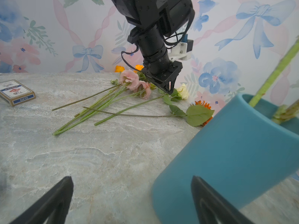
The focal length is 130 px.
**Is the card pack at (12, 92) at a distance of less than 800 millimeters from the tips of the gripper fingers?
(A) No
(B) Yes**
B

**Does the TCP fall short of the blue vase at (234, 164) after 10 millimeters along its heading?
(A) Yes
(B) No**
A

**Operator question: is the blue vase at (234, 164) to the gripper's left in this view?
(A) No
(B) Yes**
A

